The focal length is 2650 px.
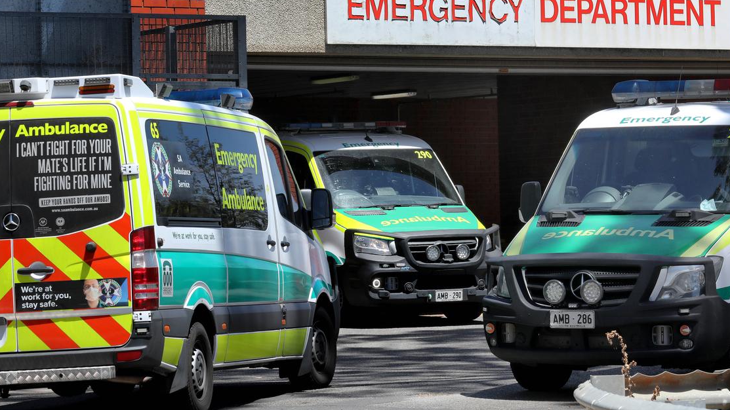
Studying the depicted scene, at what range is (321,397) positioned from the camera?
787 inches

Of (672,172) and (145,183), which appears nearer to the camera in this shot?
(145,183)

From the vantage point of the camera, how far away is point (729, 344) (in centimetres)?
1809

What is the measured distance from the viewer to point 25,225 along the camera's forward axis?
16417mm

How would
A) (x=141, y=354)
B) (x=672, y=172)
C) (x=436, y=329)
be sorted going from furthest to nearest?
(x=436, y=329) > (x=672, y=172) > (x=141, y=354)

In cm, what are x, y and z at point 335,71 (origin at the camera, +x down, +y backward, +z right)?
(-192, -3810, -42)

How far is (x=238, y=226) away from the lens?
61.5 ft

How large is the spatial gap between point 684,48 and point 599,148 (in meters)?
17.6

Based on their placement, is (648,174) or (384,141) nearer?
(648,174)

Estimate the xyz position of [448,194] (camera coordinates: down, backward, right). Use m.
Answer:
(-0.13, -33.00, 1.04)

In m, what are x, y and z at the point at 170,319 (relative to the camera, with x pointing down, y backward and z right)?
(0.71, -16.46, -1.20)

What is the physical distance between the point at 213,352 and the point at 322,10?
1635cm

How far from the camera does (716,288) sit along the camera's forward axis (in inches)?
707

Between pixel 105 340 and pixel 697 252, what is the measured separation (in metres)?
4.33

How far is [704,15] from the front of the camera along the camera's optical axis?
38086 millimetres

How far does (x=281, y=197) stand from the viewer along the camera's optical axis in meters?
20.5

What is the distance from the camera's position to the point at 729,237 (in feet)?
60.6

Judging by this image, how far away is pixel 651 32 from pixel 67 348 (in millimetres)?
22284

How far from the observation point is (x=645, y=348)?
17.9 meters

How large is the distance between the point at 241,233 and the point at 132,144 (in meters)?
2.51

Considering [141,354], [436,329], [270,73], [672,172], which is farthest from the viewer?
[270,73]

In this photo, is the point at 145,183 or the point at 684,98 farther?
the point at 684,98

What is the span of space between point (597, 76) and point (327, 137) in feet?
35.5
